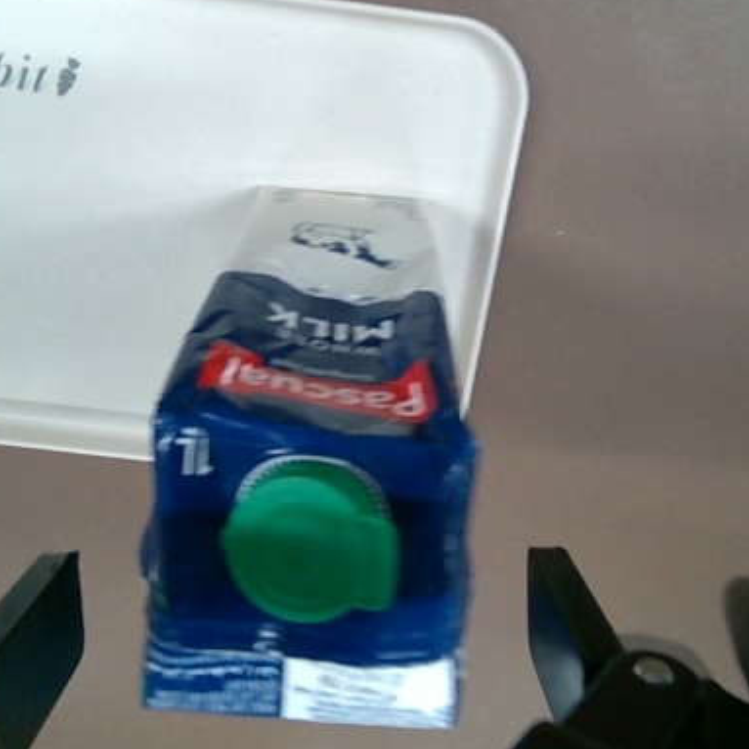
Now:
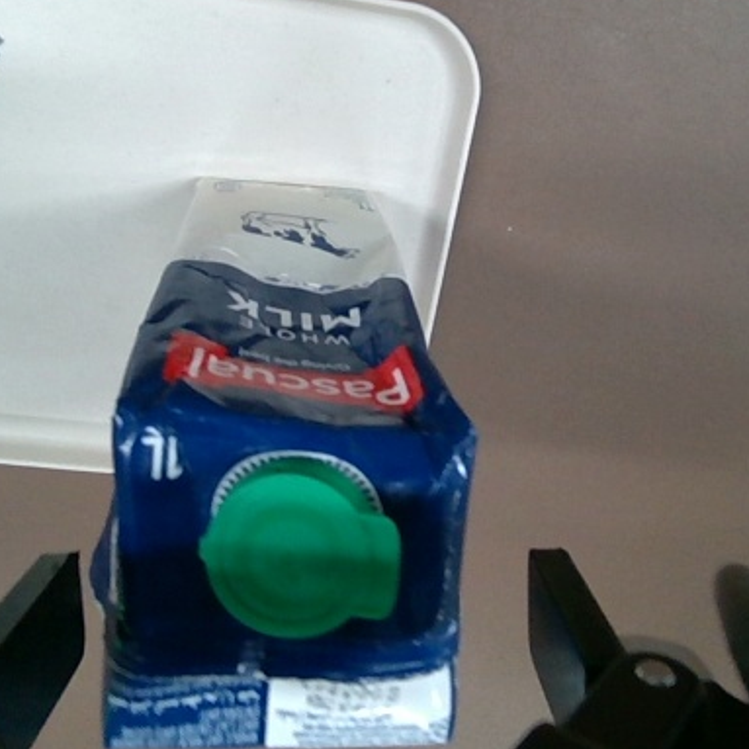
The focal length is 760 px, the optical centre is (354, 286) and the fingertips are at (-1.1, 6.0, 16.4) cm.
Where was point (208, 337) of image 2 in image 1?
[245, 346]
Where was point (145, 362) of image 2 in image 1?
[185, 370]
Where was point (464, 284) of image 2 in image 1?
[515, 286]
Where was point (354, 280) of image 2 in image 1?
[392, 292]
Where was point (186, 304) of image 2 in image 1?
[229, 314]
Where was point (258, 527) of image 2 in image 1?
[272, 522]
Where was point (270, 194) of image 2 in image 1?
[324, 204]
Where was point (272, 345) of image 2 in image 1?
[305, 354]
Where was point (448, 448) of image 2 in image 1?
[449, 459]
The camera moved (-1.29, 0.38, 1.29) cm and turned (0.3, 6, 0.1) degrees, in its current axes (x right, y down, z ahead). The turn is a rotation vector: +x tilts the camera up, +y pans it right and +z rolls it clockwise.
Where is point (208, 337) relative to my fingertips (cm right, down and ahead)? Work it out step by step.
Match in image 1: (245, 346)
Lens distortion: small
With the camera's turn undone = (245, 346) rotated by (-0.3, -6, -0.1) degrees = (162, 352)
Disparity in x = 162 - 208 = -46 px
Pixels from centre = 162 - 354 = -192 px
Depth = (focal length · move right - pixels from centre · move ahead) / disparity = (760 · (-1.29) - (-192) · 1.29) / (-46) = (-980.4 - (-247.68)) / (-46) = -732.72 / (-46) = 15.9 cm
Right of the camera = (x - centre x) · depth / focal length = (208 - 354) · 15.9 / 760 = -3.1 cm
Down from the camera = (y - centre y) · depth / focal length = (337 - 286) · 15.9 / 760 = 1.1 cm
Offset = (right, down, depth) - fingertips = (-3.1, 1.1, 15.9) - (-1.1, 6.0, 16.4) = (-2.0, -4.9, -0.5) cm
If I closed now, would that point be between the fingertips? no
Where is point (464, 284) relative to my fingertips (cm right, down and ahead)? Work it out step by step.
Match in image 1: (515, 286)
Lens distortion: small
With the camera's turn undone = (515, 286) rotated by (-0.3, -6, -0.1) degrees = (433, 290)
Disparity in x = 433 - 464 = -31 px
Pixels from centre = 433 - 354 = 79 px
Depth = (focal length · move right - pixels from centre · move ahead) / disparity = (760 · (-1.29) - 79 · 1.29) / (-31) = (-980.4 - 101.91) / (-31) = -1082.31 / (-31) = 34.9 cm
Right of the camera = (x - centre x) · depth / focal length = (464 - 354) · 34.9 / 760 = 5.1 cm
Down from the camera = (y - centre y) · depth / focal length = (284 - 286) · 34.9 / 760 = -0.1 cm
Offset = (right, down, depth) - fingertips = (5.1, -0.1, 34.9) - (-1.1, 6.0, 16.4) = (6.2, -6.1, 18.5) cm
If I closed now, would that point be between the fingertips? no
